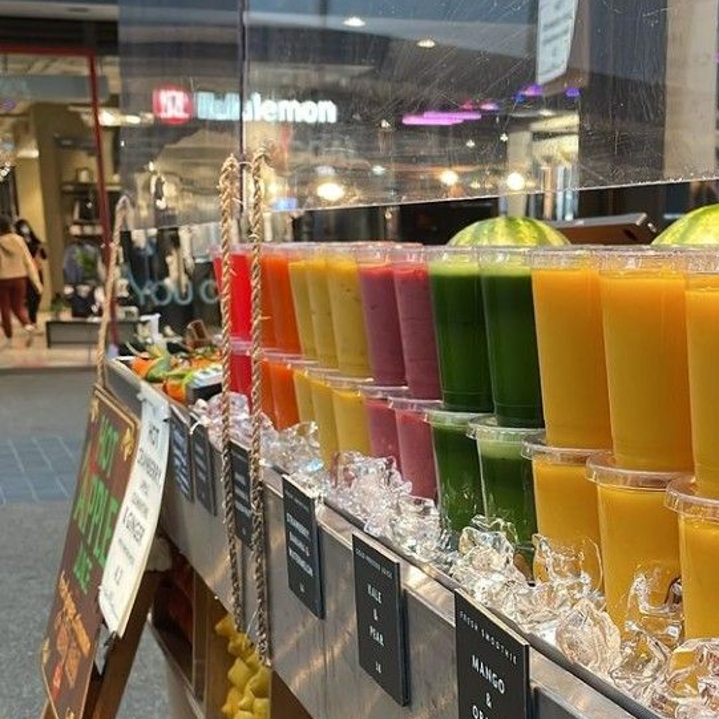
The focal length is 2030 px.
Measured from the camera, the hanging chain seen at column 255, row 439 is 1.99 m away.
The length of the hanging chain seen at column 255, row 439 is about 0.53 m.
